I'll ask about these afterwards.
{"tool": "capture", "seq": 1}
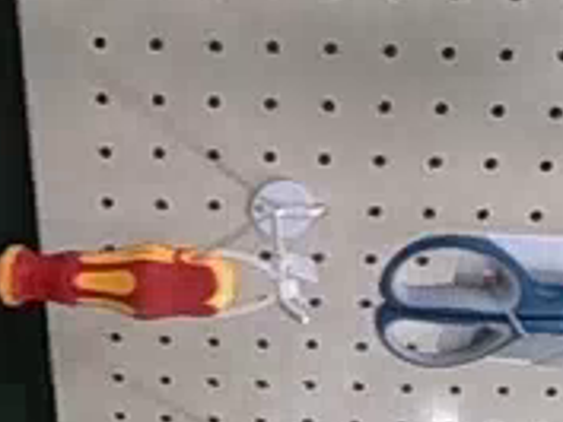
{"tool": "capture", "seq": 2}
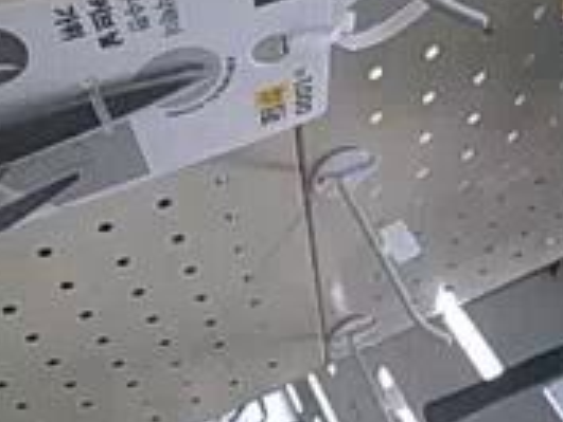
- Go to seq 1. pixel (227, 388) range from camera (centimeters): 42
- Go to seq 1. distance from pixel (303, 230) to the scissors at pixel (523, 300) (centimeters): 12
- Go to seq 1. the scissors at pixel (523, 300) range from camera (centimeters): 30
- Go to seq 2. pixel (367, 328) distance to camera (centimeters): 49
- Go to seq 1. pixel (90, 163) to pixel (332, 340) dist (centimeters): 17
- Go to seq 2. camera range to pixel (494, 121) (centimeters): 38
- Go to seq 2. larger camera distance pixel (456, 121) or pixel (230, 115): pixel (456, 121)
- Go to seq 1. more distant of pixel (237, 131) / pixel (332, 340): pixel (332, 340)
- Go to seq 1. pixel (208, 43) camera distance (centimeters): 34
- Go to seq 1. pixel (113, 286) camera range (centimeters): 29
